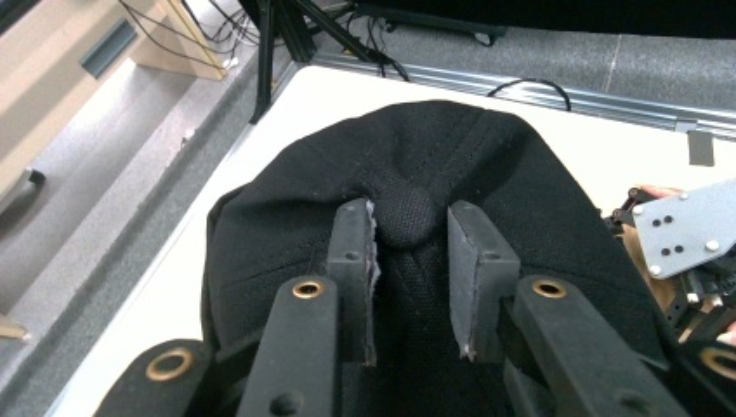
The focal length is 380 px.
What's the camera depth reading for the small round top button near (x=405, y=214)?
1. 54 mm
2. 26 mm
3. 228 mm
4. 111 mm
4
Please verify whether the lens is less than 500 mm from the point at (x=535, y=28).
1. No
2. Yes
1
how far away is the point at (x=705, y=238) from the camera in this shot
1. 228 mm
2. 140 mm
1
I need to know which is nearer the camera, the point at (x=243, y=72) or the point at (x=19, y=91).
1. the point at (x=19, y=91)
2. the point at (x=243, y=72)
1
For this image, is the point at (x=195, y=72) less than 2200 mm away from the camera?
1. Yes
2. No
1
